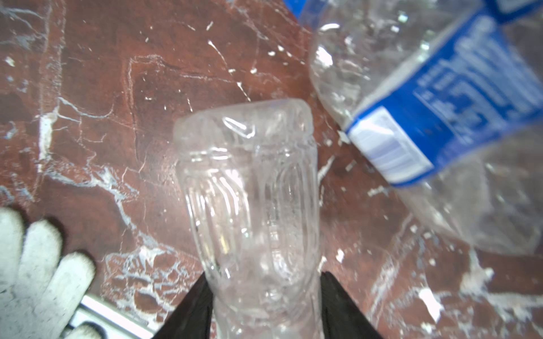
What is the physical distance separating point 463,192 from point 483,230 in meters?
0.019

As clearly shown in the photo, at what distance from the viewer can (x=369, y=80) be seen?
91 mm

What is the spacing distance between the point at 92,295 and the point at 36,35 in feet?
0.655

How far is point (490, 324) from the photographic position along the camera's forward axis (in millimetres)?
137

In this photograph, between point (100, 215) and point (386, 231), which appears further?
point (100, 215)

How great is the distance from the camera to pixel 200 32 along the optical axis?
0.122m

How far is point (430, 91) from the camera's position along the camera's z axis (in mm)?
78

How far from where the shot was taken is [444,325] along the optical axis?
141mm

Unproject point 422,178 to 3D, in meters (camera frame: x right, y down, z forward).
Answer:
(0.072, 0.003, 0.087)

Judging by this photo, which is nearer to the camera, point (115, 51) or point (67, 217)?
point (115, 51)

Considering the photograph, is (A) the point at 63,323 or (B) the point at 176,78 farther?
(A) the point at 63,323

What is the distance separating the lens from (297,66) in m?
0.120

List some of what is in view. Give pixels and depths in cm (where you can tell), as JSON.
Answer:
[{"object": "white glove", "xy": [35, 258]}, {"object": "blue-labelled bottle", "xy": [440, 102], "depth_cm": 7.6}, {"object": "clear unlabelled bottle", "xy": [249, 181]}]

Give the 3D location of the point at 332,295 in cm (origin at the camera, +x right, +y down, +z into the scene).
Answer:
(2.7, 4.6, 7.6)

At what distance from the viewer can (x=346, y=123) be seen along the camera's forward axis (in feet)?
0.320

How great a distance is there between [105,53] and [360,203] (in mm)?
200

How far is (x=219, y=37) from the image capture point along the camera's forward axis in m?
0.121

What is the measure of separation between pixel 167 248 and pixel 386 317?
178 millimetres
